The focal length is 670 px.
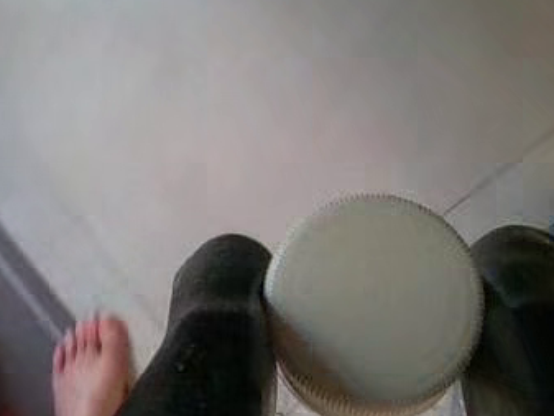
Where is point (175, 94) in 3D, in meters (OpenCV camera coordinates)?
(-0.106, -0.118, 0.717)

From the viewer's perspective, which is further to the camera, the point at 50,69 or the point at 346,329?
the point at 50,69

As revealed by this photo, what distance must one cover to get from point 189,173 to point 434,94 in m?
0.265

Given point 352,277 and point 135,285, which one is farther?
point 135,285

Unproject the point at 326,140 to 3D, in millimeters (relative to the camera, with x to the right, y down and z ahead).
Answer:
(49, -65, 664)

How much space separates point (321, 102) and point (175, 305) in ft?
1.947

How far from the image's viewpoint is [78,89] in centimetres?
75.5

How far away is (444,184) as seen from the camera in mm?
628

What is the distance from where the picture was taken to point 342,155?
659 mm

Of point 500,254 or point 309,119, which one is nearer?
point 500,254

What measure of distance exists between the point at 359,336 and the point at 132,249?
27.21 inches

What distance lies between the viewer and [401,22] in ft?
2.072

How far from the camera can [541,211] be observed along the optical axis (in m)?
0.587

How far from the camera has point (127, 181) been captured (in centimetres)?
74.3

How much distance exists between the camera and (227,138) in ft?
2.299

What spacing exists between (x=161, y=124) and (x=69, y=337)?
26.1 centimetres

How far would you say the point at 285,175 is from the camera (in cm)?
68.2

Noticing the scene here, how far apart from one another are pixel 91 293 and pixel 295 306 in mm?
724

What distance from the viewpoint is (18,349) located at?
79.7 centimetres

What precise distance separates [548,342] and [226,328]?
3.4 cm

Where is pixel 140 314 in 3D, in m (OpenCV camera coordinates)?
(-0.151, 0.119, 0.749)
